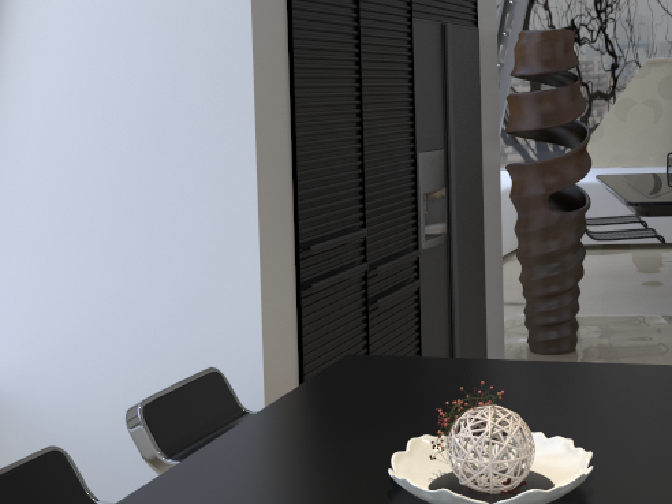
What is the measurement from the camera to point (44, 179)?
151 inches

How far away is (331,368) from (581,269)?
13.6ft

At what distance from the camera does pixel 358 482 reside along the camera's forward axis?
2057 mm

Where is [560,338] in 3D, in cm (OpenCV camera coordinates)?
(126, 48, 677)

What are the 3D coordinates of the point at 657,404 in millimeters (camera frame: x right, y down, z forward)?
(650, 310, 2435)

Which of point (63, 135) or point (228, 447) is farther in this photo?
point (63, 135)

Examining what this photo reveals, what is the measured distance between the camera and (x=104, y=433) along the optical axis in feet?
12.7

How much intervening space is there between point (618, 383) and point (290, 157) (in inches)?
58.9

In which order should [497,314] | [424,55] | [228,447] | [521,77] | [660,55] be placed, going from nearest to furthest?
[228,447] < [424,55] < [497,314] < [521,77] < [660,55]

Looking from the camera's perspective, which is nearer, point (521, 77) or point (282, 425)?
point (282, 425)

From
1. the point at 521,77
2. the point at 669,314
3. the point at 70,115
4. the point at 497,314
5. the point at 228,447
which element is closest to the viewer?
the point at 228,447

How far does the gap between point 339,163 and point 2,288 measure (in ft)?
3.78

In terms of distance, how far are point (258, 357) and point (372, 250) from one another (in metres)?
0.97

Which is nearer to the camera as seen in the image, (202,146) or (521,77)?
(202,146)

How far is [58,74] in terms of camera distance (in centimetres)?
376

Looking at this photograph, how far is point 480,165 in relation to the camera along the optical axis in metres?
5.82

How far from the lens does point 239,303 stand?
364 cm

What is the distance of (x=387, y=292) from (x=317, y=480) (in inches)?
102

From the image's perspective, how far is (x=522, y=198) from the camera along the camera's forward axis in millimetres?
6676

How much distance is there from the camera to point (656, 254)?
10557mm

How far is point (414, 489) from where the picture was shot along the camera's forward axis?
189cm

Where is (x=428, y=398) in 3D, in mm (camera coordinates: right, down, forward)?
(196, 307, 2581)

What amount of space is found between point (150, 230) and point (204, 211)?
7.5 inches
